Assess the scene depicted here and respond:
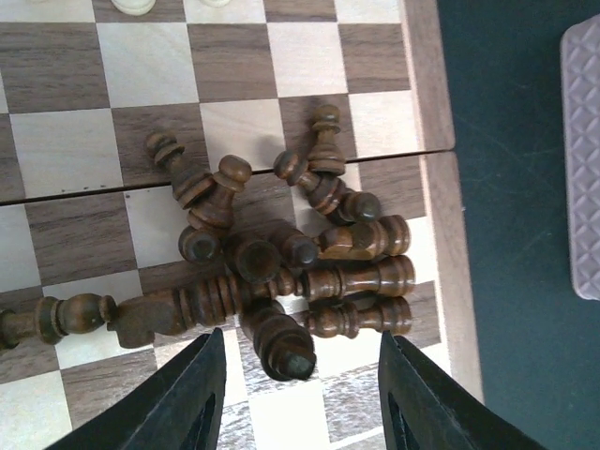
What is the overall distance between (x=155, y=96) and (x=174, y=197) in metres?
0.040

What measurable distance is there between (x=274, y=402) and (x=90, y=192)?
0.350ft

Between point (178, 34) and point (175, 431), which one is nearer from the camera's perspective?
point (175, 431)

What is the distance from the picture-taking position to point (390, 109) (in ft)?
0.526

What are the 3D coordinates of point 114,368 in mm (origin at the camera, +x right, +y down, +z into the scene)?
(-67, 51, 131)

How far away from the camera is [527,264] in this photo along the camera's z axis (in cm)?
21.9

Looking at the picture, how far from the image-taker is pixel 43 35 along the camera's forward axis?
122 millimetres

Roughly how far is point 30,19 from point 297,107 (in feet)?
0.311

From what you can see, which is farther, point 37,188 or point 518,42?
point 518,42

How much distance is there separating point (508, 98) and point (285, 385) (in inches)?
7.81

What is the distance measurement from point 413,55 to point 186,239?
128 mm

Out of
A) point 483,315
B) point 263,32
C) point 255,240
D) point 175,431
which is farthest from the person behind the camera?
point 483,315

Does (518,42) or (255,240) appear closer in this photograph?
(255,240)

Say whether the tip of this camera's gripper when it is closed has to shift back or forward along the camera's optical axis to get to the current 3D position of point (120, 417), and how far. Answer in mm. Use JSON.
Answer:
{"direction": "back", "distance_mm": 42}

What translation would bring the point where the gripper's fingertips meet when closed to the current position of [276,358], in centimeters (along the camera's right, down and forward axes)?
(-0.7, 0.2, 0.3)

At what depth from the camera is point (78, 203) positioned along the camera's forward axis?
12.6cm

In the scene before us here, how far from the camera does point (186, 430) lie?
0.219 ft

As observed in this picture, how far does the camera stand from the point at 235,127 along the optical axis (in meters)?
0.141

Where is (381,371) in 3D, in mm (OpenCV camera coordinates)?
(20, 37, 93)

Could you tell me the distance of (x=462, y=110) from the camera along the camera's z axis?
20.2cm

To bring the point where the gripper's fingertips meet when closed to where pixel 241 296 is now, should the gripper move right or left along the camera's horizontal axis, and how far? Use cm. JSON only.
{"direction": "left", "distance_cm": 2.2}

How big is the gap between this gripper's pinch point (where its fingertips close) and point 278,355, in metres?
0.007

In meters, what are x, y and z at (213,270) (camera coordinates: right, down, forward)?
(-0.034, 0.016, 0.140)

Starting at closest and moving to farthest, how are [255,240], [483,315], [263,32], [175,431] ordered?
[175,431], [255,240], [263,32], [483,315]

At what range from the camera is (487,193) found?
0.208 m

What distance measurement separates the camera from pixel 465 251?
174 millimetres

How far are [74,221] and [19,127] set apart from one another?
0.035 metres
